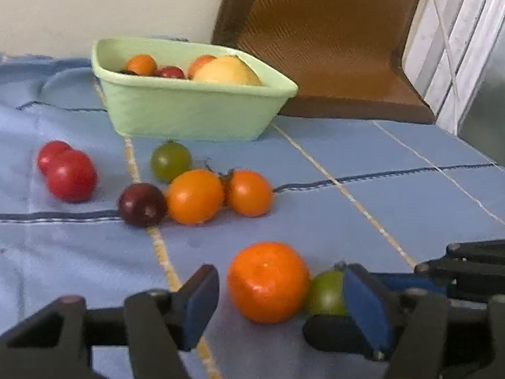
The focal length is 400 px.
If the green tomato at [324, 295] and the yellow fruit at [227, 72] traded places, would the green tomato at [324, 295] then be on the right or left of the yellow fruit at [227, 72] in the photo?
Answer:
Left.
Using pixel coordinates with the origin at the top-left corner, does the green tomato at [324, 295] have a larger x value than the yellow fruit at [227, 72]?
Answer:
Yes.
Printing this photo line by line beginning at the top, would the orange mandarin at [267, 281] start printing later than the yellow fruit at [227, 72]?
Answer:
Yes.
